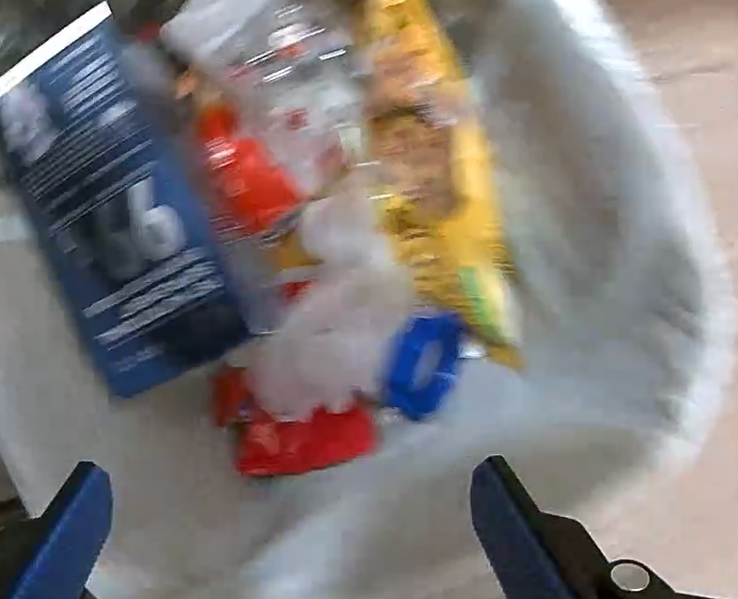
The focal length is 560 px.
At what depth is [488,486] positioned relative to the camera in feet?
0.351

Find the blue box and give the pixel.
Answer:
(124,206)

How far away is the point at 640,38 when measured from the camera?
0.307 metres

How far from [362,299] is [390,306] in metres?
0.014

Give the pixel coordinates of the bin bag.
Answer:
[644,279]

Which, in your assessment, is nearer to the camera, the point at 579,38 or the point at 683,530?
the point at 579,38

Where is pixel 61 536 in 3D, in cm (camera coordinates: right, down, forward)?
(-5.2, 4.1, 7.9)

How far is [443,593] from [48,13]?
1.270 ft

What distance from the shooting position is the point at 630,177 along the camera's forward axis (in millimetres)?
157

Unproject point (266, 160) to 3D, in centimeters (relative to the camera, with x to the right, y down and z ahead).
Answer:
(-4.5, -6.2, 24.2)

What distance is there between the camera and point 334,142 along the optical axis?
0.819ft

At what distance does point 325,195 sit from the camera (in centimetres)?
25.3

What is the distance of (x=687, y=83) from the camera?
0.306 m

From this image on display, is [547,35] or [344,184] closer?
[547,35]

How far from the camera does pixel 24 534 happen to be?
0.245 ft

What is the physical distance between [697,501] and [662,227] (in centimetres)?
24.7

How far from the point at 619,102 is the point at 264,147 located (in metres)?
0.153

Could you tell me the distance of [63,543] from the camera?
80mm
